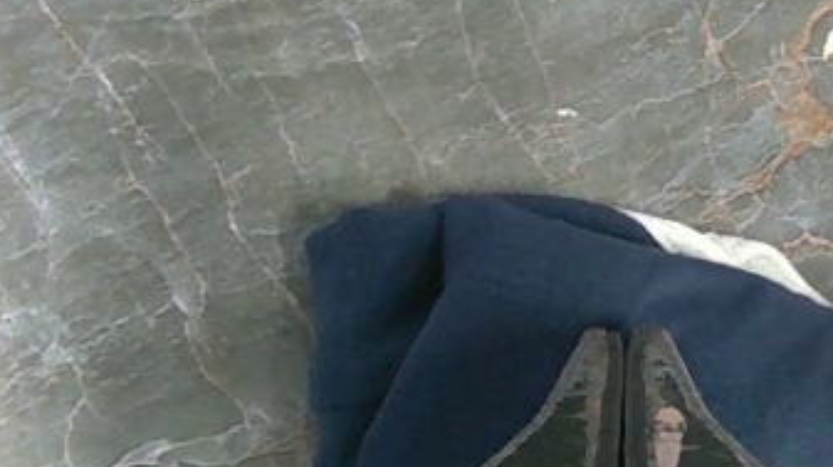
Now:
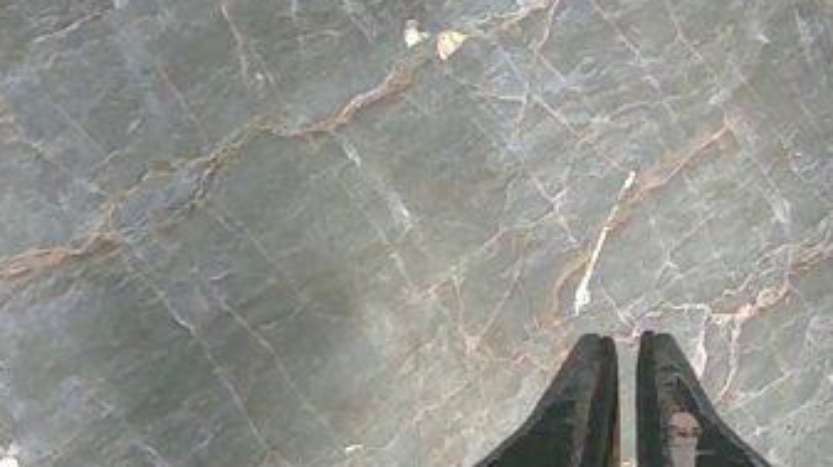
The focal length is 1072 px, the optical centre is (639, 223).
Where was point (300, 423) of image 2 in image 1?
[518, 62]
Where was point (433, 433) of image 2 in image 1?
[652, 131]
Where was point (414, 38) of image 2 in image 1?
out of view
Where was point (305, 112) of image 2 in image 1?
out of view
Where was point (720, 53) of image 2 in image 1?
out of view
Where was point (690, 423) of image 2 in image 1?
on the gripper
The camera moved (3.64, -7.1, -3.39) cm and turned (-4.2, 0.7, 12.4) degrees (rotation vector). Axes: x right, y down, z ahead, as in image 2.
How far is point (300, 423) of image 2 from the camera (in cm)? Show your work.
In image 1: (518, 62)
Lens distortion: small
With the camera's turn undone = (518, 62) rotated by (4.2, -0.7, -12.4) degrees = (462, 13)
Shift in y = 13 - 423 = -410 px
Pixels from centre = 13 - 223 = -210 px
Depth = (focal length × move down - pixels from centre × move ahead) / shift = (1072 × (-7.1) - (-210) × (-3.39)) / (-410) = (-7611.2 - 711.9) / (-410) = -8323.1 / (-410) = 20.3 cm
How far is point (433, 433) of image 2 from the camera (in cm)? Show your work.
In image 1: (652, 131)
Lens distortion: small
With the camera's turn undone = (652, 131) rotated by (4.2, -0.7, -12.4) degrees = (610, 53)
Shift in y = 53 - 433 = -380 px
Pixels from centre = 53 - 223 = -170 px
Depth = (focal length × move down - pixels from centre × move ahead) / shift = (1072 × (-7.1) - (-170) × (-3.39)) / (-380) = (-7611.2 - 576.3) / (-380) = -8187.5 / (-380) = 21.5 cm
